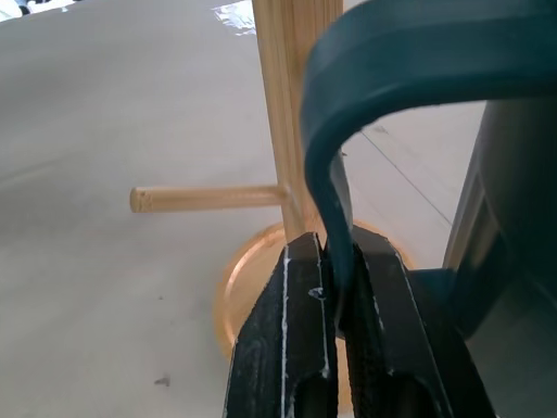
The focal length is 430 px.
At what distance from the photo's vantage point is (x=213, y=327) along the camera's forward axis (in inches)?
9.91

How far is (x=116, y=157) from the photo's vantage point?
36.9cm

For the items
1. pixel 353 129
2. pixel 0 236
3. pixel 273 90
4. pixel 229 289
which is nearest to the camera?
pixel 353 129

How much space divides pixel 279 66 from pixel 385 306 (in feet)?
0.307

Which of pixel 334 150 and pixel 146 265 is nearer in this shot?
pixel 334 150

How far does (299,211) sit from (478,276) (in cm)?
10.7

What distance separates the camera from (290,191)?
180 millimetres

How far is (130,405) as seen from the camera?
9.01 inches

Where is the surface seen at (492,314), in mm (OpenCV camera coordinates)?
(42, 21, 84)

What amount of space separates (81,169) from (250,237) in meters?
0.176

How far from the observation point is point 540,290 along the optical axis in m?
0.073

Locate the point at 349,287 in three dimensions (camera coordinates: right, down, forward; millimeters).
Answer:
(13, 14, 78)

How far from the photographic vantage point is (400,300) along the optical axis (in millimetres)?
68

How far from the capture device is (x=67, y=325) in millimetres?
265

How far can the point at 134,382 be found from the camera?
236mm

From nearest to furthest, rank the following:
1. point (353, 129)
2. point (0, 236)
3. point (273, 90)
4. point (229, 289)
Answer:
point (353, 129)
point (273, 90)
point (229, 289)
point (0, 236)

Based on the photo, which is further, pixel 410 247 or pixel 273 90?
pixel 410 247

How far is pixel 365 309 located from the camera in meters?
0.068

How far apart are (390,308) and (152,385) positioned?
204 millimetres

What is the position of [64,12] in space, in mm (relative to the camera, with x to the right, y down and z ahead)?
(-299, -275, 589)

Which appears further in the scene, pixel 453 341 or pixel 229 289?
pixel 229 289

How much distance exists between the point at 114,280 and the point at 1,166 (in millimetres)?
191
